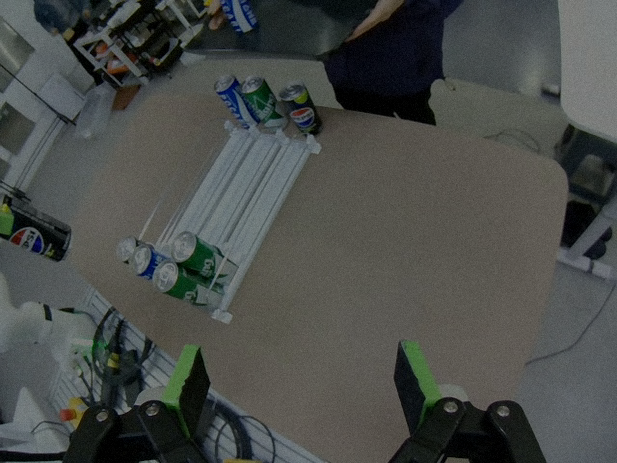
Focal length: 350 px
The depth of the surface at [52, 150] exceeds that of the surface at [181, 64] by 43.6 cm.
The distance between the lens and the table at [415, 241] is 53.5 cm.
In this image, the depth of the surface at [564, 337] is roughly 110.1 cm.
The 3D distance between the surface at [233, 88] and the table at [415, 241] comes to 45.2 cm.
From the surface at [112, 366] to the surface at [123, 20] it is 276.0 cm.
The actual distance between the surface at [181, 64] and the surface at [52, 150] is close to 194.5 cm.
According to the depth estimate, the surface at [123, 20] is 220.1 cm from the camera.
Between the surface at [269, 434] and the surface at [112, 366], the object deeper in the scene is the surface at [112, 366].
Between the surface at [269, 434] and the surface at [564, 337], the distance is 120.8 cm.
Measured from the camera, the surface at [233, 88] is 64.1 cm away.
